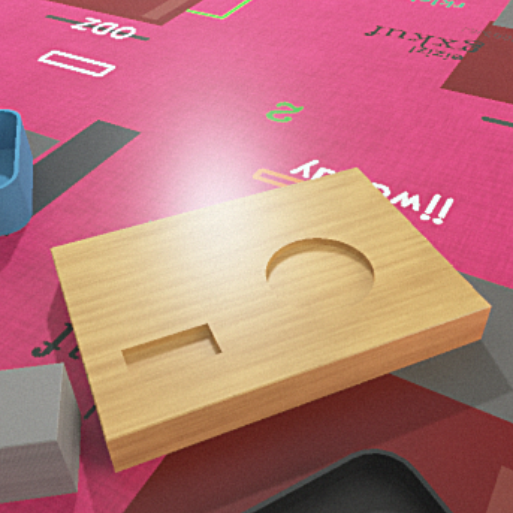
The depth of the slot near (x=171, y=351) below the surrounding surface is 0.004 metres.
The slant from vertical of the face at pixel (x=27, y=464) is 0°.
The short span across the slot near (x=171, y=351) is 0.016 metres.
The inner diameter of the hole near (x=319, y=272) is 0.045 metres.
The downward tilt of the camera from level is 42°.
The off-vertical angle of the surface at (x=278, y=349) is 90°.
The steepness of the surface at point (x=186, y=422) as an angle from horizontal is 89°.
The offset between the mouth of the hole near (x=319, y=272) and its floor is 0.004 metres.
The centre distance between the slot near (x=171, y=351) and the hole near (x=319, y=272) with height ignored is 0.071 metres.
